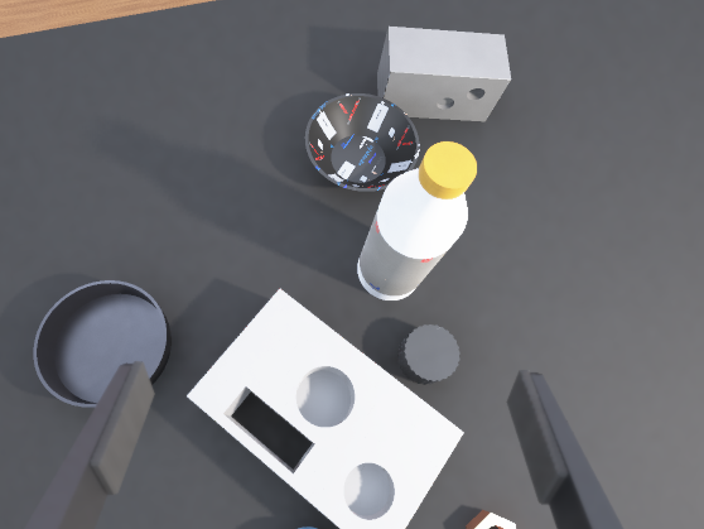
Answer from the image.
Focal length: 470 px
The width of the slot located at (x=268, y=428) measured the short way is 2.4 cm.
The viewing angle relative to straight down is 21°.
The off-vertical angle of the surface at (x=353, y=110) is 36°.
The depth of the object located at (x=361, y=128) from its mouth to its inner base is 3.1 cm.
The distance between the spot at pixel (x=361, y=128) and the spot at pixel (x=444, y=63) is 9.6 cm.
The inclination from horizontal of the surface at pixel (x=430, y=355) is 0°.
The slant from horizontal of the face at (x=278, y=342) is 0°.
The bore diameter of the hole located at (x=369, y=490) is 3.5 cm.
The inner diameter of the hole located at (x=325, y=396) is 4.3 cm.
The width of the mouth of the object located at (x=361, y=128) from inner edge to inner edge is 10.0 cm.
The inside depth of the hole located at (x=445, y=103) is 0.5 cm.
